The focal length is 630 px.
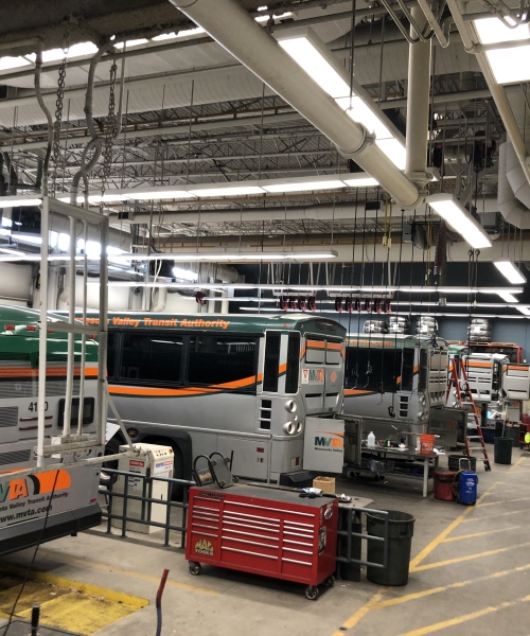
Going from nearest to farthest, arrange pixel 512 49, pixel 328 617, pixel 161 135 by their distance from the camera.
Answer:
pixel 512 49
pixel 328 617
pixel 161 135

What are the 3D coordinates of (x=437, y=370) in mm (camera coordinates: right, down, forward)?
(3986, 1214, 14656)

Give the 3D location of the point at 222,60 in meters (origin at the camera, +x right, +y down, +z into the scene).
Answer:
(-0.53, -3.15, 7.75)

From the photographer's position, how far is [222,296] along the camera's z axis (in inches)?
1122

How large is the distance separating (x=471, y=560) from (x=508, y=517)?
2720 mm

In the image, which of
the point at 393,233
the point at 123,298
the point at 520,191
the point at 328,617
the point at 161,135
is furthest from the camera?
the point at 123,298

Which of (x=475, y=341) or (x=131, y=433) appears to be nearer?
(x=131, y=433)

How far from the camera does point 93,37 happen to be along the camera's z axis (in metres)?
5.38

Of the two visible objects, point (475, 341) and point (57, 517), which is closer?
point (57, 517)

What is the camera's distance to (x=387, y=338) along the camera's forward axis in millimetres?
14523

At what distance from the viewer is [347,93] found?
5184mm

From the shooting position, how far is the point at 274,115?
1027cm

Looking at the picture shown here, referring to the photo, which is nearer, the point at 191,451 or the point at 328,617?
the point at 328,617

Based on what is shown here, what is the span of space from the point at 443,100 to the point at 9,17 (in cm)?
595

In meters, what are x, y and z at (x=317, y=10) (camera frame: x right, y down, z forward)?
(0.59, -3.46, 7.12)

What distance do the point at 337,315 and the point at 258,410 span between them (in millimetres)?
20415

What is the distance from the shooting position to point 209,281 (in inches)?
1027

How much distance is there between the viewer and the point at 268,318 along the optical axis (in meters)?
9.53

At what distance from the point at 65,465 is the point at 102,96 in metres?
7.01

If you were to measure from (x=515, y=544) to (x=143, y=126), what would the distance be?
9950 millimetres

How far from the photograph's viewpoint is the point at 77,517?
632 centimetres

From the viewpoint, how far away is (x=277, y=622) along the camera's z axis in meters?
5.47

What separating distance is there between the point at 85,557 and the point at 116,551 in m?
0.37
